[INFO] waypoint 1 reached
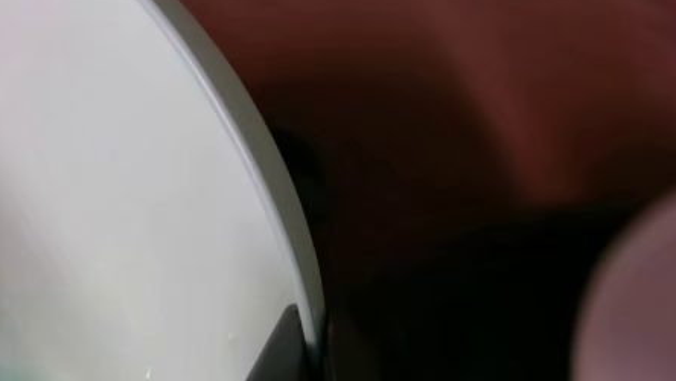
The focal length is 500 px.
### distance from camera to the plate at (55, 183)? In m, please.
Approximately 0.131 m.

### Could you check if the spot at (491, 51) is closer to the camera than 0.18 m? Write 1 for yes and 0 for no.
0

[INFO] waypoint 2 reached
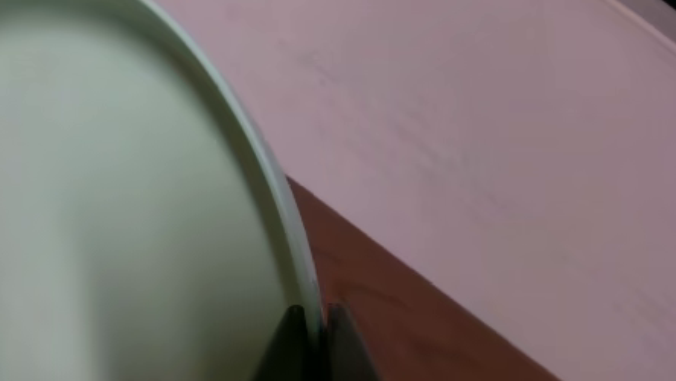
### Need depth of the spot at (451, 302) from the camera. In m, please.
Approximately 0.628 m.

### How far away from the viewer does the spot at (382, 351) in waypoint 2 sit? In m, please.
0.514 m or so.

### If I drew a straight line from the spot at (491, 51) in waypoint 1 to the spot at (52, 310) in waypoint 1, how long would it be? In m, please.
That's roughly 0.267 m.

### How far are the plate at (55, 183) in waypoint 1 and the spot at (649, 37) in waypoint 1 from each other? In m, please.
Just about 0.318 m.

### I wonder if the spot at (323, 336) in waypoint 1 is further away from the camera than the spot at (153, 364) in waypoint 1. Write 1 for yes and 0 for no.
0

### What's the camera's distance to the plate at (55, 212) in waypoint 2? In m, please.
Somewhere near 0.135 m.

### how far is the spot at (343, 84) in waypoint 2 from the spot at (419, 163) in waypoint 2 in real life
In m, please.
Close to 0.122 m.

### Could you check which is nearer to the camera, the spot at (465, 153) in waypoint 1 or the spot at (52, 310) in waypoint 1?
The spot at (52, 310) in waypoint 1 is closer.

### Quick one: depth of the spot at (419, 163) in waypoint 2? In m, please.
The depth is 0.555 m.

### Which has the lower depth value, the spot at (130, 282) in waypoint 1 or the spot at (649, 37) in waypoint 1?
Looks like the spot at (130, 282) in waypoint 1.

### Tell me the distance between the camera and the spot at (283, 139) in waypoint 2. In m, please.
It's about 0.590 m away.

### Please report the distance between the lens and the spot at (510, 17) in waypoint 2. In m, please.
0.462 m, roughly.

